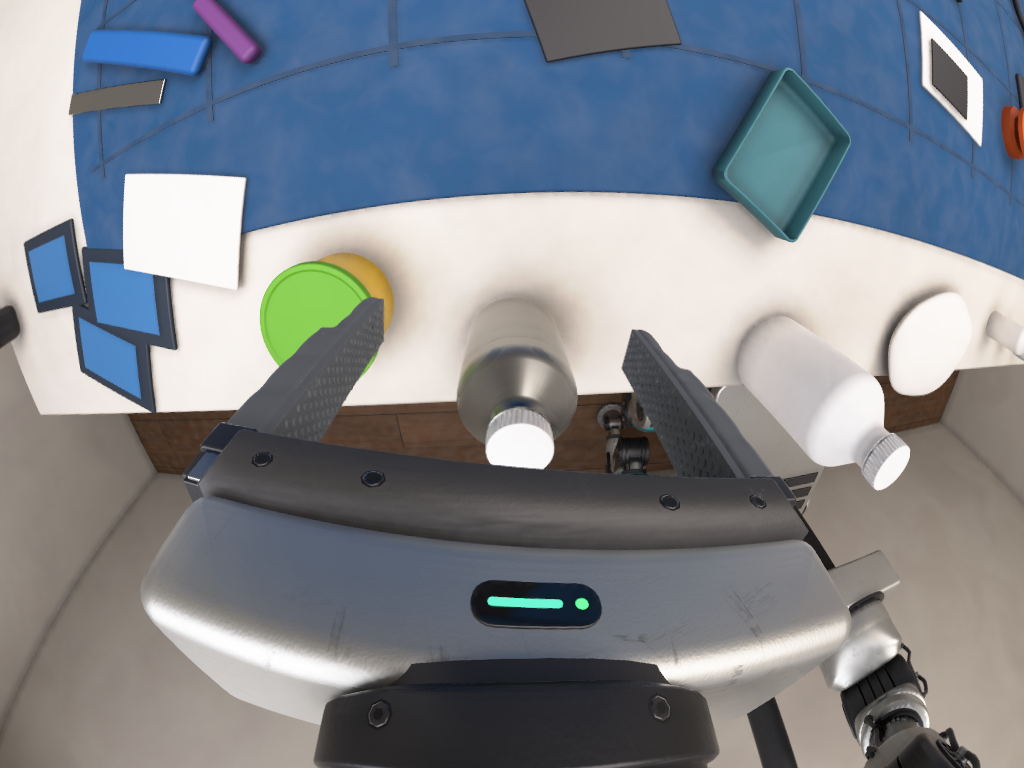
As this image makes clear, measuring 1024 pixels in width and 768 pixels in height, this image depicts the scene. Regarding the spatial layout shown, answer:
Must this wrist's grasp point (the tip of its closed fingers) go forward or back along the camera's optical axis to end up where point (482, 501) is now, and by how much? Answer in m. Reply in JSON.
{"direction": "back", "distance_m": 0.136}

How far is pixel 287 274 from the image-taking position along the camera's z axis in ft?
0.94

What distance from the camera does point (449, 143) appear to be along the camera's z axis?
30.4cm

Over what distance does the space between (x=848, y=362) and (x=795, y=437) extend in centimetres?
8.8

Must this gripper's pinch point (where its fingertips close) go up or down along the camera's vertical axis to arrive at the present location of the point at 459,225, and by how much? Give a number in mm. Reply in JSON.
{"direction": "up", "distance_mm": 118}

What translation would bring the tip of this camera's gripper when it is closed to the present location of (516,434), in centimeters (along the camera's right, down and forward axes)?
(0.5, 5.6, 3.1)

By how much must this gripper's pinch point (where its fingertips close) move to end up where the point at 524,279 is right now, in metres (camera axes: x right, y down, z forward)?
(0.014, -0.073, 0.166)

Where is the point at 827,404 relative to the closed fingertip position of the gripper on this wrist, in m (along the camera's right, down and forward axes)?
(0.269, 0.043, 0.063)

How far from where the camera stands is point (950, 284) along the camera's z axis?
35.5cm

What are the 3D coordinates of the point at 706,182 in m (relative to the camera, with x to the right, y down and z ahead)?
(0.183, -0.190, 0.319)

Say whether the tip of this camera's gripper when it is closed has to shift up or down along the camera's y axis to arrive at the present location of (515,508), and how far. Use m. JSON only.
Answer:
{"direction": "down", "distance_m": 0.048}

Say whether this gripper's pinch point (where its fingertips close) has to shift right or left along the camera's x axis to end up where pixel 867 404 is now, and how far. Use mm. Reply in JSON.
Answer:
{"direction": "right", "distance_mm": 304}

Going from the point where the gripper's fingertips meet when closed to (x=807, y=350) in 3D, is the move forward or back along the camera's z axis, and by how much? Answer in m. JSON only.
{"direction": "forward", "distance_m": 0.109}

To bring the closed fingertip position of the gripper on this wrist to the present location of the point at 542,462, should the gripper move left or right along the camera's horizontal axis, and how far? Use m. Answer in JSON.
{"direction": "right", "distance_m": 0.021}

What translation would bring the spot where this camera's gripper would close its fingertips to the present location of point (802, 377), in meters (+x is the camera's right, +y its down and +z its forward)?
(0.269, 0.020, 0.098)

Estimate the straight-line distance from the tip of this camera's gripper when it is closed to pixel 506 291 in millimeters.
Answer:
183

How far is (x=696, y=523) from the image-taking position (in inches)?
2.79

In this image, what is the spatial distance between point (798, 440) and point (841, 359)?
87 mm

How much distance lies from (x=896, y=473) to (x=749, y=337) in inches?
8.64

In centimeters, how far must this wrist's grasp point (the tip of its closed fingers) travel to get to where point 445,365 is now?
21.9
